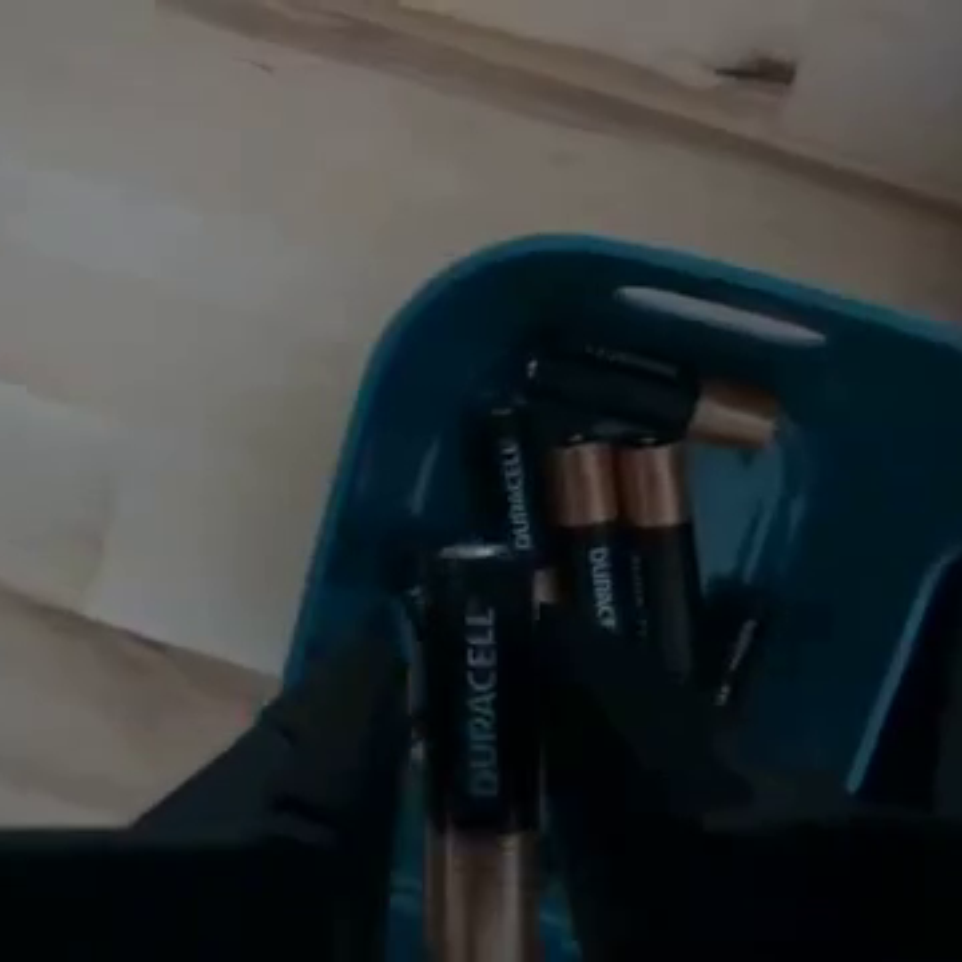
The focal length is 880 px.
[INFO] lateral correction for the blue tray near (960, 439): right
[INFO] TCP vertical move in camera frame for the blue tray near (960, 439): up
